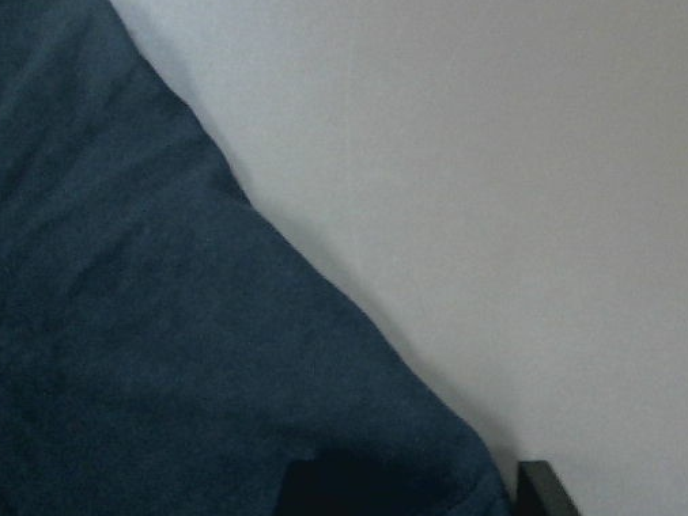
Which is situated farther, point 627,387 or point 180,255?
point 180,255

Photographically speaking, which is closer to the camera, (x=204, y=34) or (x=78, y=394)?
(x=78, y=394)

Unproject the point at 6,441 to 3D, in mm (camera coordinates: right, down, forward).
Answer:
(-91, 50, 173)

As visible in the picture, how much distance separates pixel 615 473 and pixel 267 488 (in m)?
0.08

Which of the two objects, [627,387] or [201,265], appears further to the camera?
[201,265]

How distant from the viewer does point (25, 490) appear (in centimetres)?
16.8

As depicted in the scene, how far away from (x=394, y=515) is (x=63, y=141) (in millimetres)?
145

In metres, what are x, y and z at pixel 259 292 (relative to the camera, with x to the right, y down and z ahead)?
(-0.023, 0.009, 0.171)

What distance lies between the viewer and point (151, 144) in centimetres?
19.0

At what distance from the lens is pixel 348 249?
171mm

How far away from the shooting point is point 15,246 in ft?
0.61

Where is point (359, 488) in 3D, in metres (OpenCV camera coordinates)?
(0.004, 0.055, 0.149)

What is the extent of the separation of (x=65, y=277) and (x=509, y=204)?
126 millimetres

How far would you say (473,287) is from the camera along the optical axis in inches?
6.39

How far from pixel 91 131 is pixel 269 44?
6.1cm

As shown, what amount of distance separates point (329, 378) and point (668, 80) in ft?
0.43

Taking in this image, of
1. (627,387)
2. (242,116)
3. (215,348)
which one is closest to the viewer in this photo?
(627,387)

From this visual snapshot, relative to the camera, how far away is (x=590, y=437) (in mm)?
145

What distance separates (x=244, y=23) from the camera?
0.679 feet

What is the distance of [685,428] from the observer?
0.14 m

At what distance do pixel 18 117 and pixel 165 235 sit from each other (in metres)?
0.07

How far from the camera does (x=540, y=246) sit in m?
0.17

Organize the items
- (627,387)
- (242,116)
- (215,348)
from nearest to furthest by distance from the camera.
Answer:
(627,387) < (215,348) < (242,116)
